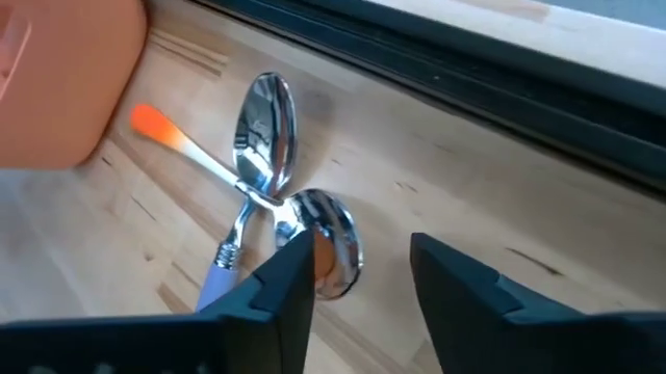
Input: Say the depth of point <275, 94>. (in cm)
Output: ~13.6 centimetres
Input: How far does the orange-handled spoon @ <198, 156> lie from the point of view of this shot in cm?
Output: ~17.0 centimetres
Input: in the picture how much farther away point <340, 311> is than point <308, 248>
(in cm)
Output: ~3.8 centimetres
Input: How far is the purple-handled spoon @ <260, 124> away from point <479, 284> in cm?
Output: ~10.4 centimetres
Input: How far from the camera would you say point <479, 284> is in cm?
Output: ~7.0 centimetres
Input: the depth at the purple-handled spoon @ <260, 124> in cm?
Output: ~13.9 centimetres
